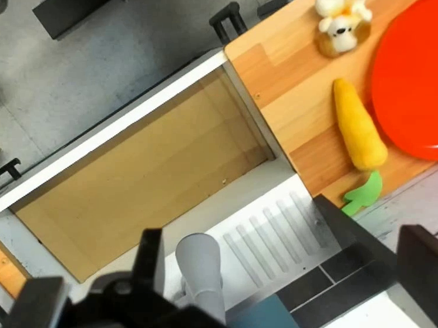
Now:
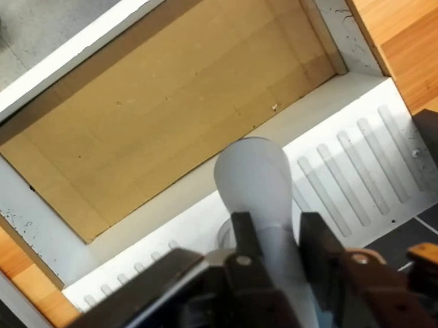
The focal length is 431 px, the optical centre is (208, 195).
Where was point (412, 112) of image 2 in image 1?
[312, 196]
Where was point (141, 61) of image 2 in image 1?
[126, 150]
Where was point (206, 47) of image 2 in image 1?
[173, 140]
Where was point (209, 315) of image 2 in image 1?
on the gripper
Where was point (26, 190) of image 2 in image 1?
[36, 243]
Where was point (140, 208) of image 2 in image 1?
[122, 255]
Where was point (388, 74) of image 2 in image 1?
[296, 171]
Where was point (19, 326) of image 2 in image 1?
out of view
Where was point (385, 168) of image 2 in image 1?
[296, 232]
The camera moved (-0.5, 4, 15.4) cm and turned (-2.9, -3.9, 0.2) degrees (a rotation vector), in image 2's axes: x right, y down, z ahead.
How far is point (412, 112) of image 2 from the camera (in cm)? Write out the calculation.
Match in image 1: (312, 196)
Lens distortion: small
Corrected for the turn = (312, 196) rotated by (2.9, 3.9, -0.2) degrees = (344, 174)
Parallax in x = 344 − 412 = -68 px
Pixels from centre = 344 − 208 = 136 px
Depth = (focal length × move right − pixels from centre × move ahead) ÷ parallax = (431 × (-0.5) − 136 × 15.4) ÷ (-68) = (-215.5 − 2094.4) ÷ (-68) = -2309.9 ÷ (-68) = 34.0 cm
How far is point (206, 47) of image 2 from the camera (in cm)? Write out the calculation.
Match in image 1: (173, 140)
Lens distortion: small
Corrected for the turn = (173, 140) rotated by (2.9, 3.9, -0.2) degrees = (202, 118)
Parallax in y = 118 − 47 = 71 px
Pixels from centre = 118 − 195 = -77 px
Depth = (focal length × move down − pixels from centre × move ahead) ÷ parallax = (431 × 4 − (-77) × 15.4) ÷ 71 = (1724 − (-1185.8)) ÷ 71 = 2909.8 ÷ 71 = 41.0 cm
